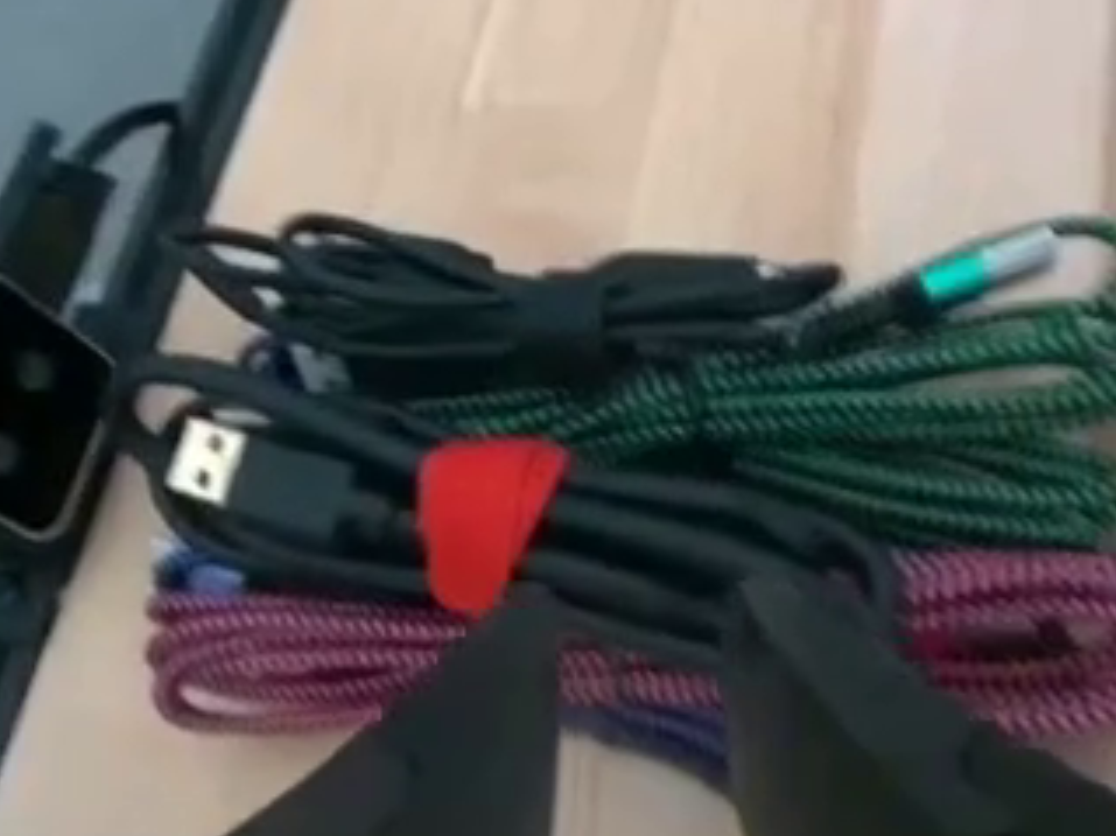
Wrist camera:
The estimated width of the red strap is 0.018 m.
